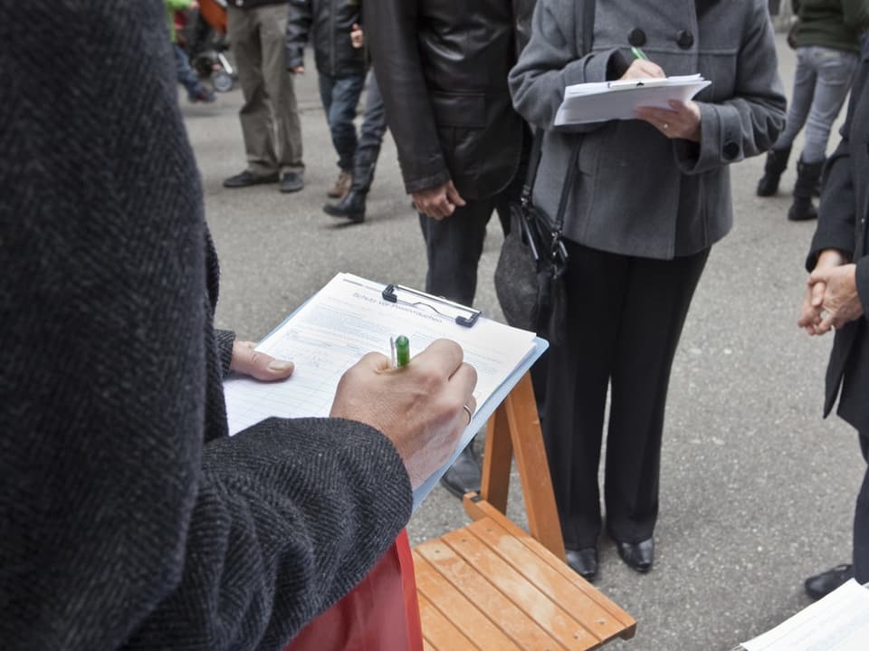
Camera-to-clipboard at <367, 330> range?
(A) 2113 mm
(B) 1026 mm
B
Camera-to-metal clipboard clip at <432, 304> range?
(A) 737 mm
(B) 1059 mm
B
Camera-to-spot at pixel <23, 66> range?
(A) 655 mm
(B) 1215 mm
A
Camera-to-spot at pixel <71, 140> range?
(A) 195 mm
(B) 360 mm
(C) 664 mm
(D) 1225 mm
C
